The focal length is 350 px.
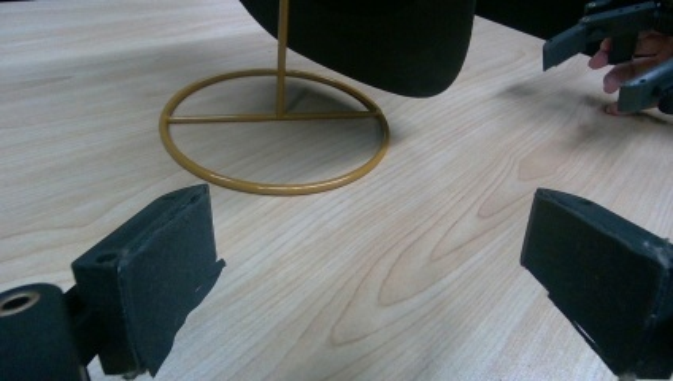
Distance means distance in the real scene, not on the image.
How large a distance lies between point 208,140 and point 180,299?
16.6 centimetres

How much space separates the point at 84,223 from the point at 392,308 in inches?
5.94

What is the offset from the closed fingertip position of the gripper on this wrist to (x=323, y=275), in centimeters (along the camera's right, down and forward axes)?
(-1.6, 3.2, 4.6)

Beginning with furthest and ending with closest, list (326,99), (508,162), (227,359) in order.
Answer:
(326,99), (508,162), (227,359)

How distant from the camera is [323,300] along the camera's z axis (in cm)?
14.9

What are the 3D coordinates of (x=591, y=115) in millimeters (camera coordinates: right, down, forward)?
(246, -73, 330)

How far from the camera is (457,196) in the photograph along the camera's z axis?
213 millimetres

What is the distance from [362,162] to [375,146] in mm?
22

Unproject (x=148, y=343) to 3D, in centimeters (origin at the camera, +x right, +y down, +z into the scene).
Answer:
(-3.6, 2.9, 6.6)

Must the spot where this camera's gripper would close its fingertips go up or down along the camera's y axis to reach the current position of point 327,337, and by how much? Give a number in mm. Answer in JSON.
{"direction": "down", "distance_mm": 51}

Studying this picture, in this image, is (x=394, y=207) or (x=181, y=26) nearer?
(x=394, y=207)

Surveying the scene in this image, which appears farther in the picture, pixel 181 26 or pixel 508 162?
pixel 181 26

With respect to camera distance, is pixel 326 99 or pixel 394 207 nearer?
pixel 394 207

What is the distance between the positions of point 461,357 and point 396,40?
6.35 inches

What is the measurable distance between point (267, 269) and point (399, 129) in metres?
0.16

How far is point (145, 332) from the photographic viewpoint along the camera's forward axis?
0.212 feet

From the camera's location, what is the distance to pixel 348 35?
211 mm

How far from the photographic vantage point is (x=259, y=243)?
0.17 metres

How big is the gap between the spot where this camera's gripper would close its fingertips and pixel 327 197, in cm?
8.6

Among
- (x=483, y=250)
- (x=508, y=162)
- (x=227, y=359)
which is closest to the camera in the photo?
(x=227, y=359)

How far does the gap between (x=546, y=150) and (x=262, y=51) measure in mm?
274

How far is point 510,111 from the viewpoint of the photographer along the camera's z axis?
31.2 cm

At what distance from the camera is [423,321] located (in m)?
0.15

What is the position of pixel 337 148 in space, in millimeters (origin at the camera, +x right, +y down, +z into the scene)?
(0, -29, 235)

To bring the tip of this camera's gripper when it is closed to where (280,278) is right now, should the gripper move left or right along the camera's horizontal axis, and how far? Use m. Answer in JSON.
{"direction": "left", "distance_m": 0.035}

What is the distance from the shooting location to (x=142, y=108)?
24.4 cm

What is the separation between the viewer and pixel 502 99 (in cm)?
33.2
